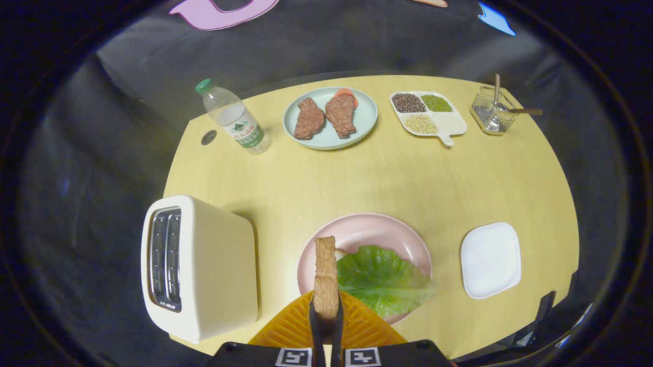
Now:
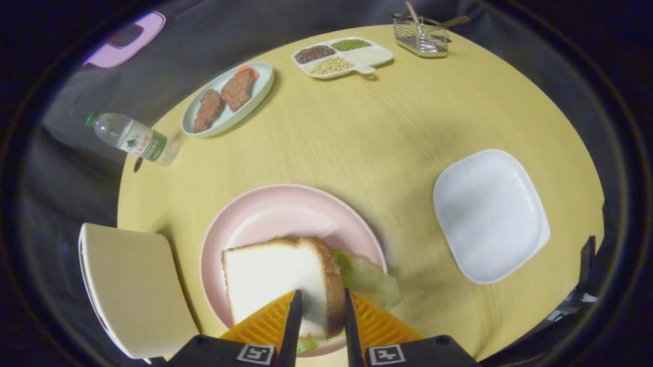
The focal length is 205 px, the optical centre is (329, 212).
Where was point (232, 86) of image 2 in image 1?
[336, 107]
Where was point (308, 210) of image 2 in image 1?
[390, 235]
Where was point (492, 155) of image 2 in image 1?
[503, 226]
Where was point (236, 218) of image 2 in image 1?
[338, 227]
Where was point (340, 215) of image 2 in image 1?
[410, 243]
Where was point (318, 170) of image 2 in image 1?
[399, 209]
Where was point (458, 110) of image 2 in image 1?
[494, 188]
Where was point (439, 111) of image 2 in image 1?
[482, 186]
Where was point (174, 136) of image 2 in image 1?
[266, 128]
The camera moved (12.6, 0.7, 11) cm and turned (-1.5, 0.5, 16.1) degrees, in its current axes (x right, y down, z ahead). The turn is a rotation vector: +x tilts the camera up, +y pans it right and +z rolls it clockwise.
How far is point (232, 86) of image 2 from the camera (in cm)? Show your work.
Match in image 1: (336, 107)
Lens distortion: too large to triangulate
Estimated depth ≈ 29.4 cm
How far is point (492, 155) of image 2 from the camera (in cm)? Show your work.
Match in image 1: (503, 226)
Lens distortion: too large to triangulate
Estimated depth ≈ 17.9 cm
